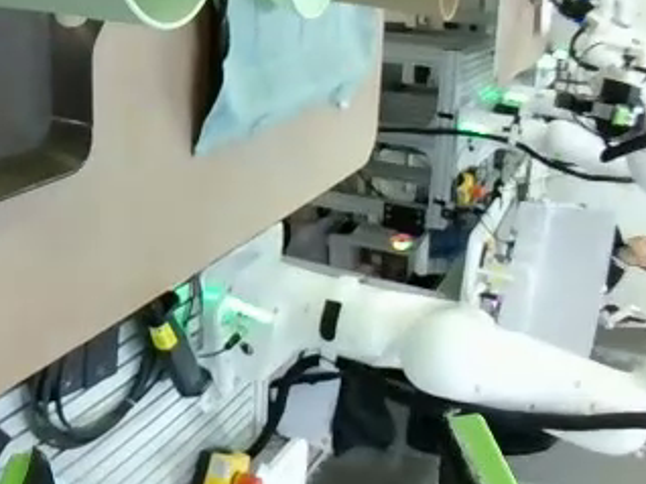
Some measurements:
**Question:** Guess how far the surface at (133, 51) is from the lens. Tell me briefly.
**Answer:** About 66.2 cm.

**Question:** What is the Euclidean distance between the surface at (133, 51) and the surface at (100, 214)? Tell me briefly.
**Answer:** Best guess: 15.9 cm.

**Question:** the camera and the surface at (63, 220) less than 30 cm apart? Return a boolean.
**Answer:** false

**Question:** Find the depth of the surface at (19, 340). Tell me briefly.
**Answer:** 59.6 cm or so.

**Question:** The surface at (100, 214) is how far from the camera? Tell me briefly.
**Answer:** Somewhere near 67.7 cm.

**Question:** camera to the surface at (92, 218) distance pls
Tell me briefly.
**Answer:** Roughly 66.8 cm from the viewpoint.

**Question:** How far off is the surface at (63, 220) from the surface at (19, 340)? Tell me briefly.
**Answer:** I'd say 11.4 cm.

